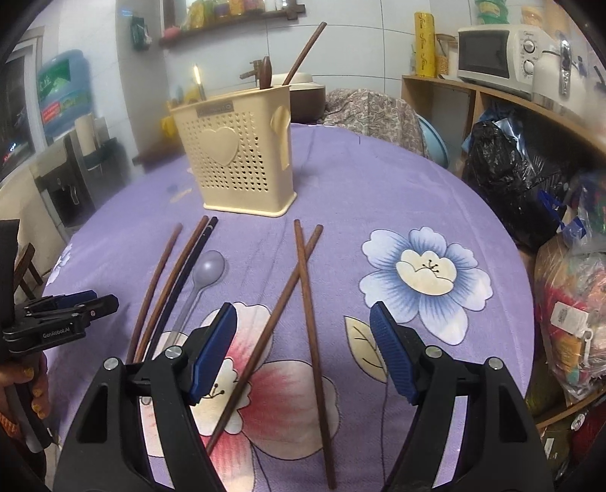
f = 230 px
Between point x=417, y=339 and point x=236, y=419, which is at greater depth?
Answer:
point x=236, y=419
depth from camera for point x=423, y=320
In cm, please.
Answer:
16.6
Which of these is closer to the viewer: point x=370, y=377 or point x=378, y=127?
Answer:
point x=370, y=377
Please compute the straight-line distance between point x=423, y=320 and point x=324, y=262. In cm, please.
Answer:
10.7
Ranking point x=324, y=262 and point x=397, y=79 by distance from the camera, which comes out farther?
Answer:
point x=397, y=79
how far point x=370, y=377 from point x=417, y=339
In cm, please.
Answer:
7.9
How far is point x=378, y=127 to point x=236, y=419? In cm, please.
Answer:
85.3
